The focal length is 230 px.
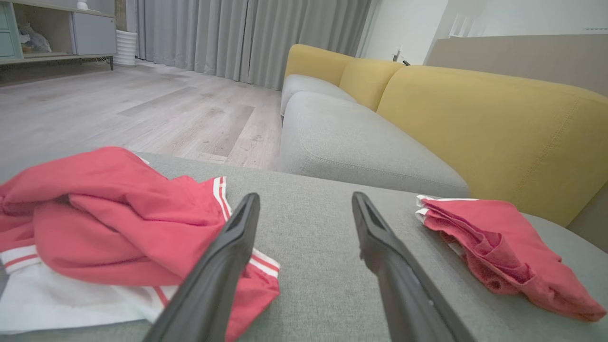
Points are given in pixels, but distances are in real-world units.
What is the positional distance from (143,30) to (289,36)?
1.89 metres

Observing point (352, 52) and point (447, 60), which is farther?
point (352, 52)

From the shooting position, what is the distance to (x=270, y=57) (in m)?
3.21

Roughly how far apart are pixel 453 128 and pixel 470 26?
1.20m

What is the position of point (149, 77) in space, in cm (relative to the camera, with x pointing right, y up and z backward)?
(-156.5, 105.7, -229.9)

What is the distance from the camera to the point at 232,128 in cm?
158.3

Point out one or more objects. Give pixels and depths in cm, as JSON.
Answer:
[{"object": "crumpled garment", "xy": [95, 204], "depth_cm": 15.8}, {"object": "folded garment", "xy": [494, 242], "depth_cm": 22.7}, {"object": "yellow backrest", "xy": [498, 128], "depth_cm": 69.9}]

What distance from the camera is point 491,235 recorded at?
23.0cm

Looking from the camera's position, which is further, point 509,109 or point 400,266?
point 509,109

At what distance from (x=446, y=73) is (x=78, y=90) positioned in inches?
88.62

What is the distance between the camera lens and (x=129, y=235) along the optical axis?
0.15 m

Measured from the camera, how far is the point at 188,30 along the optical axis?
115.79 inches

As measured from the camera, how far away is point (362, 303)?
0.20 metres

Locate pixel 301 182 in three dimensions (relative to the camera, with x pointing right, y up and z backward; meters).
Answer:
(-0.004, 0.000, -0.375)

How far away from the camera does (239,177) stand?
0.35m

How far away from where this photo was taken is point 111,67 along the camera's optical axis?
7.141 feet

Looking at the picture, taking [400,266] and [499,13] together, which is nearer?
[400,266]

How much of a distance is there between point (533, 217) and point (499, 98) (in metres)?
0.42
